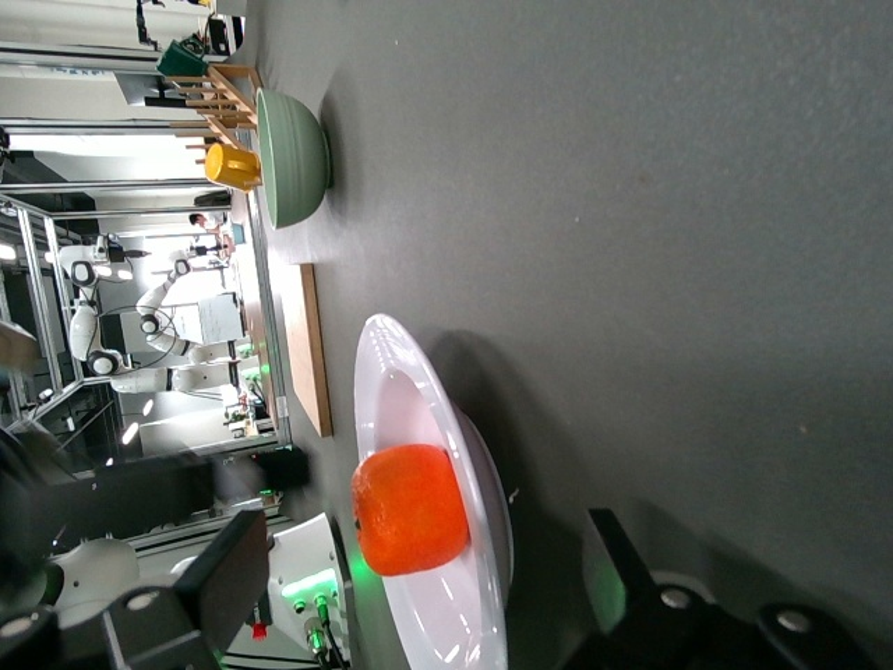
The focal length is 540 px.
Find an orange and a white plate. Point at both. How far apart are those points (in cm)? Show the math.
Orange: at (408, 499), depth ≈ 25.4 cm
White plate: at (448, 614), depth ≈ 29.9 cm
Difference in the image plane ≈ 8.1 cm
Depth difference = 29.9 - 25.4 = 4.5 cm
Distance = √(difference in the image plane² + depth difference²) = √(8.1² + 4.5²) = 9.3 cm
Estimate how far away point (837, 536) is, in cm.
11.0
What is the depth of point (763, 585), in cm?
12.8
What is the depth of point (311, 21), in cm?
51.2
